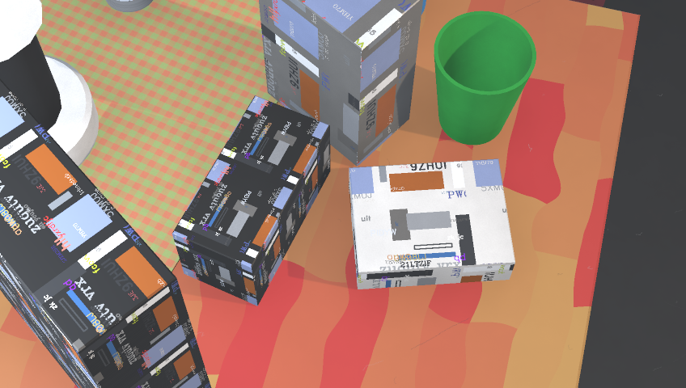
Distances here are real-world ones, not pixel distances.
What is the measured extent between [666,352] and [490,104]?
844mm

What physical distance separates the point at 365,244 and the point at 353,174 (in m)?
0.06

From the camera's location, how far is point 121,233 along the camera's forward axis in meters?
0.49

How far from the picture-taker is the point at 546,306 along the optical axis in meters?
0.80

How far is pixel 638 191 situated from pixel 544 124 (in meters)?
0.81

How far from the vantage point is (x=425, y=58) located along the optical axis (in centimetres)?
90.5

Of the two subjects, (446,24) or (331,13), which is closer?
(331,13)

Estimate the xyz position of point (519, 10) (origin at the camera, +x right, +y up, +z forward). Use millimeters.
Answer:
(152, 158, 930)

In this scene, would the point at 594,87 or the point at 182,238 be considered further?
the point at 594,87

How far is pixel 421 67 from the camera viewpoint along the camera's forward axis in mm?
901

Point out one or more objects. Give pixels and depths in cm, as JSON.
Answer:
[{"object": "cup", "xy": [481, 66], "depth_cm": 86.2}]

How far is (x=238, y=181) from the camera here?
0.77 m

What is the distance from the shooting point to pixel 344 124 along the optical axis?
2.679ft

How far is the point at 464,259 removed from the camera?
782mm

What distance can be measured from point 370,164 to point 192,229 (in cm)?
17.2

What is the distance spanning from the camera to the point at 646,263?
1576mm

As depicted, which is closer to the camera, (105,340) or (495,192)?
(105,340)

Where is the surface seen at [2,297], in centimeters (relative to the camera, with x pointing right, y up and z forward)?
(-25.3, -7.7, 80.0)
